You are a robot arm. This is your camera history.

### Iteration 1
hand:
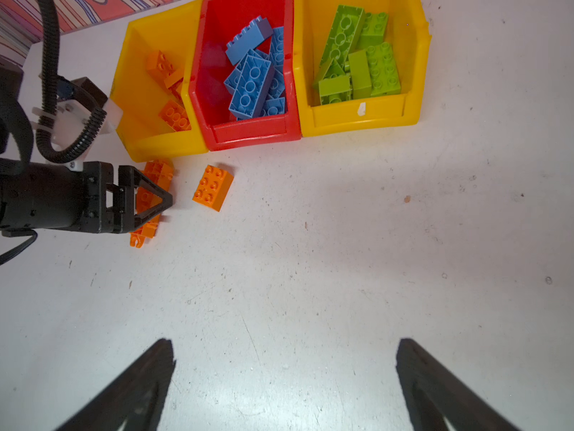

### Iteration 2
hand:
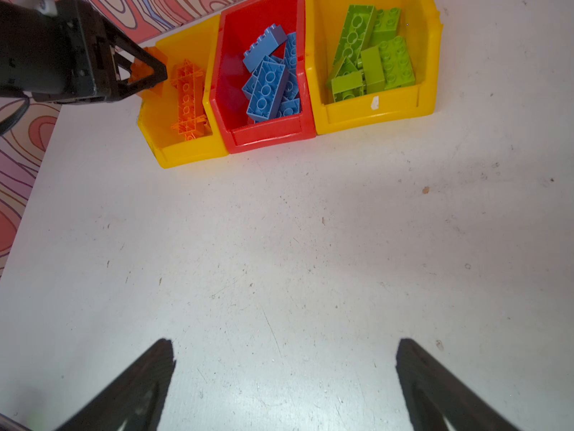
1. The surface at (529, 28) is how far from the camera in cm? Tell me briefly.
Depth: 26.0 cm.
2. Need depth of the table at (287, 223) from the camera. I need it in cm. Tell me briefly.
It's about 29.6 cm away.
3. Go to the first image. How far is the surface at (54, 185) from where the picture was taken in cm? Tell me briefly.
The surface at (54, 185) sits about 21.5 cm away.
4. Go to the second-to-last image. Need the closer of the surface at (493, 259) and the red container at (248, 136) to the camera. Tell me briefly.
The surface at (493, 259), by the look of it.
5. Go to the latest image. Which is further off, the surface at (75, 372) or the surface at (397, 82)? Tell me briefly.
The surface at (75, 372) is deeper.
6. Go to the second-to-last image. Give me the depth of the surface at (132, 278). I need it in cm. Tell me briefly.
I'd estimate 31.9 cm.
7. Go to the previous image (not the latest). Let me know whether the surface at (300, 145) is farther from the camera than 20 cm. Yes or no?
yes
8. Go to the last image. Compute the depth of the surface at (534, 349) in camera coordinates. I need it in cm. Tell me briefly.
Its depth is about 19.4 cm.
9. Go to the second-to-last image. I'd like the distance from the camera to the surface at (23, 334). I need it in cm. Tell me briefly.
Roughly 34.4 cm from the viewpoint.
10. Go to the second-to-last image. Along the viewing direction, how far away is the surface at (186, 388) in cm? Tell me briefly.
The surface at (186, 388) sits about 26.4 cm away.
